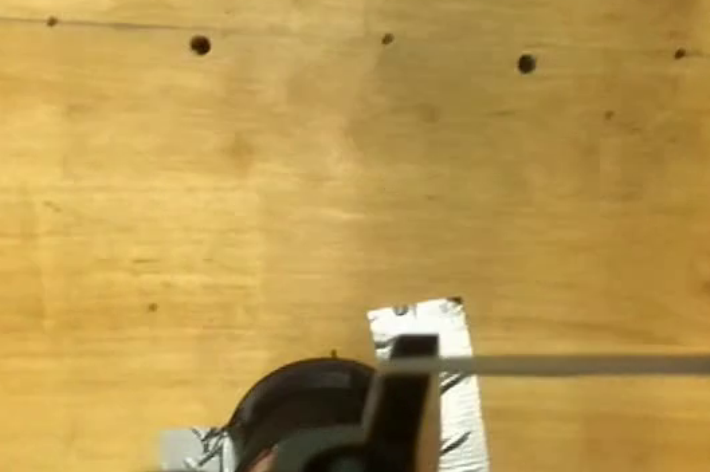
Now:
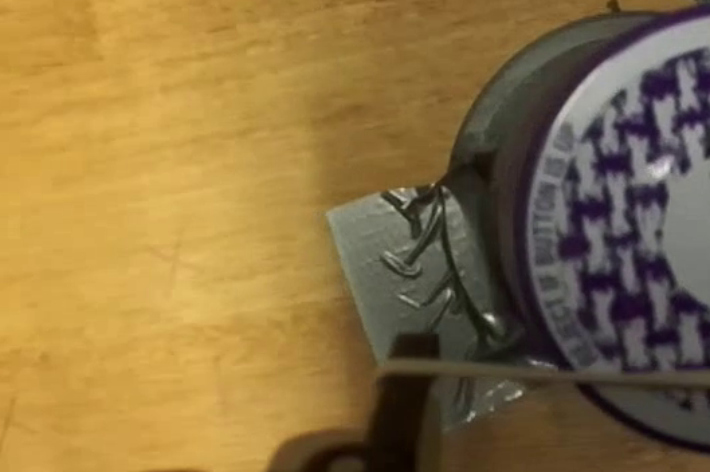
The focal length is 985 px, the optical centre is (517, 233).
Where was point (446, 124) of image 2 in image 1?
[232, 398]
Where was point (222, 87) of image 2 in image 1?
[111, 358]
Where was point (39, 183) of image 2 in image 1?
out of view
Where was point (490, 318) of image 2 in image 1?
out of view
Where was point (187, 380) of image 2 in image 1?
out of view
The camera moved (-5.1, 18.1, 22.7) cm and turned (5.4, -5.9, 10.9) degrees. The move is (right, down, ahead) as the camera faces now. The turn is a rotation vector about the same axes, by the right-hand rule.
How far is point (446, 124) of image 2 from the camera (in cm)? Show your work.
Match in image 1: (232, 398)
Lens distortion: small
Without the rotation = (232, 398) rotated by (-5.4, 5.9, -10.9) degrees = (378, 532)
Parallax in y = 532 − 124 = 408 px
Pixels from centre = 532 − 233 = 299 px
Depth = (focal length × move down − pixels from centre × move ahead) / parallax = (985 × 18.1 − 299 × 22.7) / 408 = (17828.5 − 6787.3) / 408 = 11041.2 / 408 = 27.1 cm
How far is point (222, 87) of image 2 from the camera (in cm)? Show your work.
Match in image 1: (111, 358)
Lens distortion: small
Without the rotation = (111, 358) rotated by (-5.4, 5.9, -10.9) degrees = (257, 512)
Parallax in y = 512 − 87 = 425 px
Pixels from centre = 512 − 233 = 279 px
Depth = (focal length × move down − pixels from centre × move ahead) / parallax = (985 × 18.1 − 279 × 22.7) / 425 = (17828.5 − 6333.3) / 425 = 11495.2 / 425 = 27.0 cm
